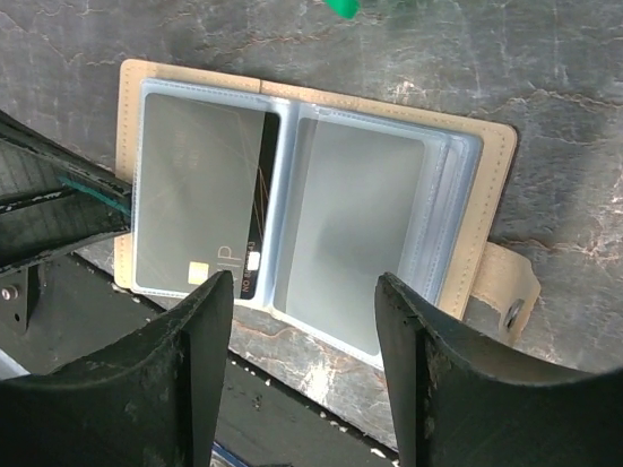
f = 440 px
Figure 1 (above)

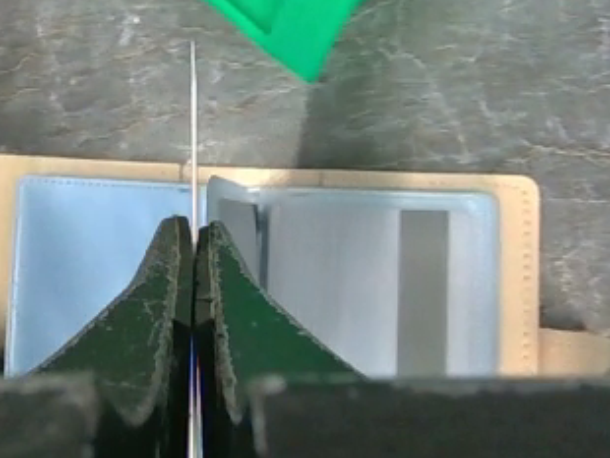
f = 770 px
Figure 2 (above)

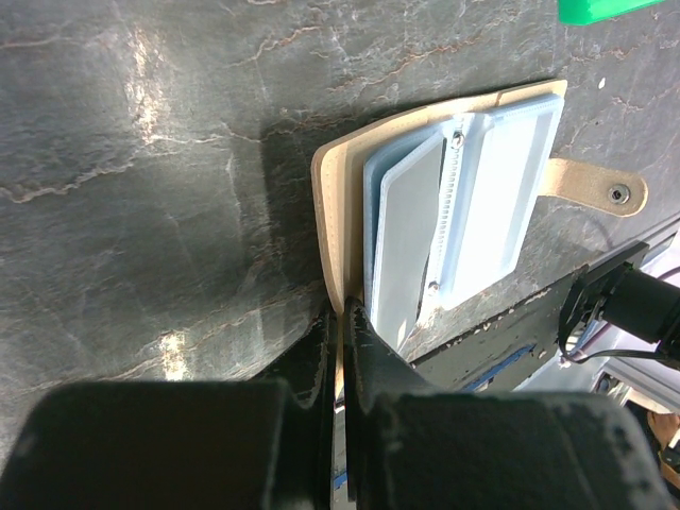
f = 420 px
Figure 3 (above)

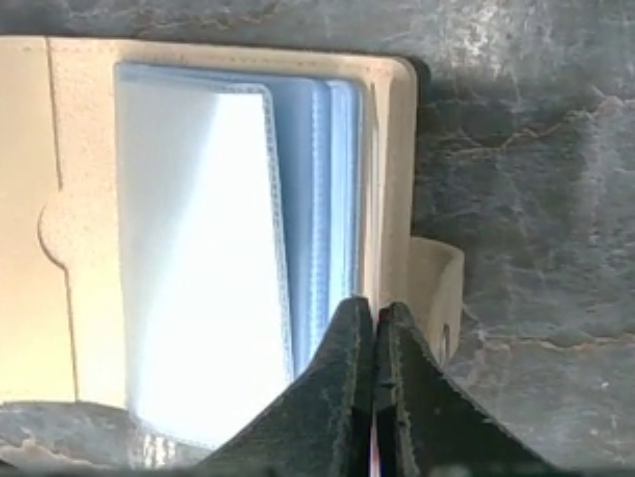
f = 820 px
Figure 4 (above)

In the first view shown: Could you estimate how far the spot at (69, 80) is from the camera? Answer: 251 millimetres
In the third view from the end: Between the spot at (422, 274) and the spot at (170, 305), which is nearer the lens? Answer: The spot at (170, 305)
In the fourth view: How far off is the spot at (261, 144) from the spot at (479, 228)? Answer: 52 millimetres
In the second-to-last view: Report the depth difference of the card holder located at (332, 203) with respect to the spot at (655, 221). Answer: -382 millimetres
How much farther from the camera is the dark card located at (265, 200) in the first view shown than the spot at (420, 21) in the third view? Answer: 63 millimetres
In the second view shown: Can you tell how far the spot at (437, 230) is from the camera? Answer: 222 millimetres
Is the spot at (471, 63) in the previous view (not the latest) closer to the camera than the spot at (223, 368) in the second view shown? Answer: No
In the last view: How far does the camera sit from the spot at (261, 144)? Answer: 179 millimetres
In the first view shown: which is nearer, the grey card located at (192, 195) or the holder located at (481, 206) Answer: The holder
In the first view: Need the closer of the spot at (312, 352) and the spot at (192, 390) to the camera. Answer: The spot at (192, 390)
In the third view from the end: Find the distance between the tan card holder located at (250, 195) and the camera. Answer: 228 millimetres
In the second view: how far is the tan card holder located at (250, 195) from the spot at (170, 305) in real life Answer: 128 millimetres
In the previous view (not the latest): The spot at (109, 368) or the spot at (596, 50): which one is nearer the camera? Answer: The spot at (109, 368)
